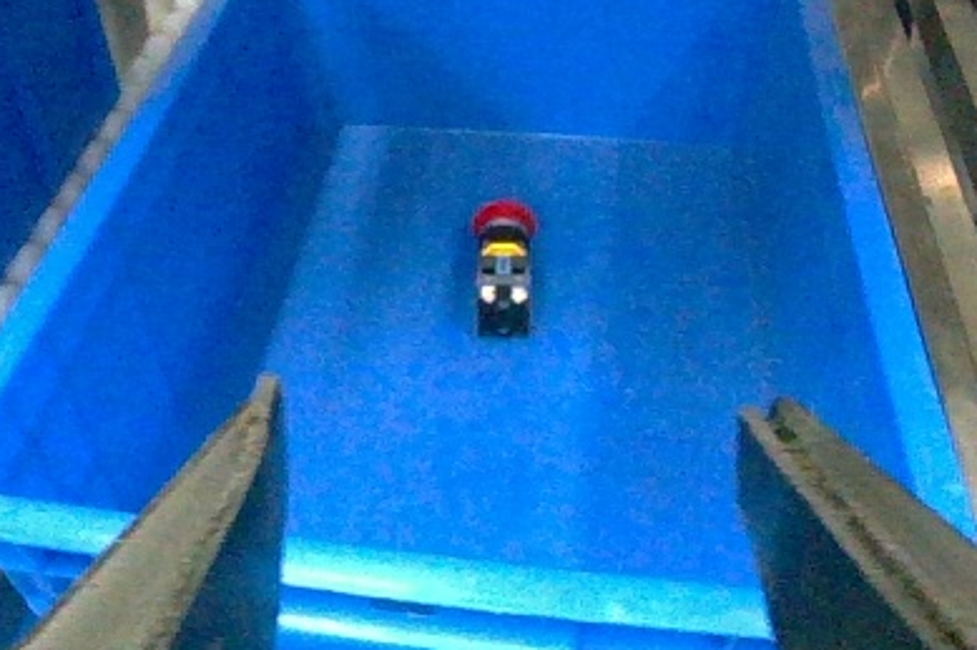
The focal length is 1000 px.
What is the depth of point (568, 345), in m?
0.563
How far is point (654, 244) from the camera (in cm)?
62.5
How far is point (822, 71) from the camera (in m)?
0.490
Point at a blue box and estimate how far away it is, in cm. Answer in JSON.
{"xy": [521, 578], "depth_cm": 27.7}
